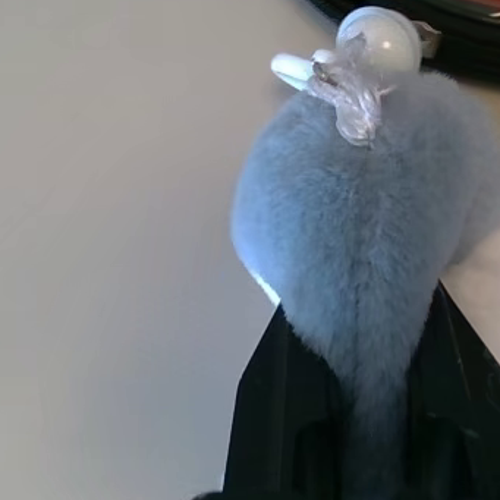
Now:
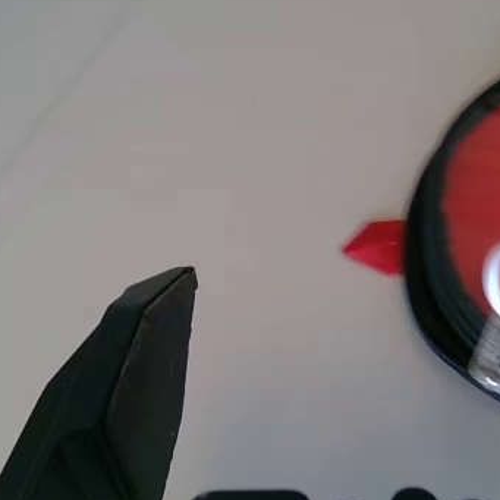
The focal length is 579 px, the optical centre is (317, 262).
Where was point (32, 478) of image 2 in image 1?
on the gripper
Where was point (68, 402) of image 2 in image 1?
on the gripper
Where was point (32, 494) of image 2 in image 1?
on the gripper
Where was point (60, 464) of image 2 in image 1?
on the gripper
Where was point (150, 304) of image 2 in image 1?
on the gripper
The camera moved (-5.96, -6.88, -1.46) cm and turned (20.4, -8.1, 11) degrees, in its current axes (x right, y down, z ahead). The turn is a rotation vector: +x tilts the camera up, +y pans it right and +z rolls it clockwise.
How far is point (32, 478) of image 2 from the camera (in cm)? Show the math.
Match in image 1: it moves with the camera, so can't triangulate
Depth ≈ 6.9 cm
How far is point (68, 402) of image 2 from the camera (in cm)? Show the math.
Match in image 1: it moves with the camera, so can't triangulate
Depth ≈ 8.0 cm
